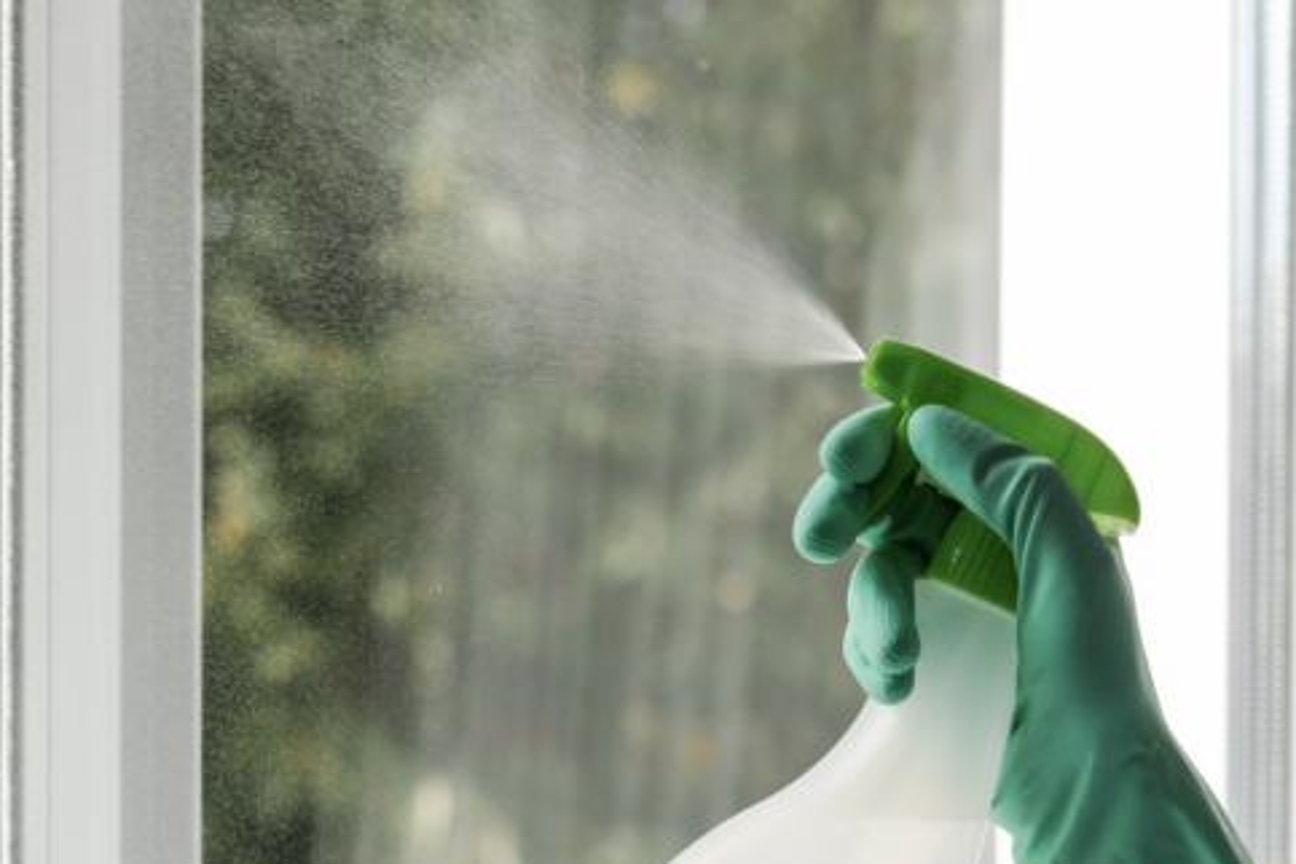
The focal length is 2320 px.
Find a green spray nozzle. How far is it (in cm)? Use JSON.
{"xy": [1015, 422], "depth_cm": 66.0}
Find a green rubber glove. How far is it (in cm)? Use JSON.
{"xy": [1082, 787], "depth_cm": 67.7}
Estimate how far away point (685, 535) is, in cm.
81.5
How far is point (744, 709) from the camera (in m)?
0.834
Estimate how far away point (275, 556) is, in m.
0.674
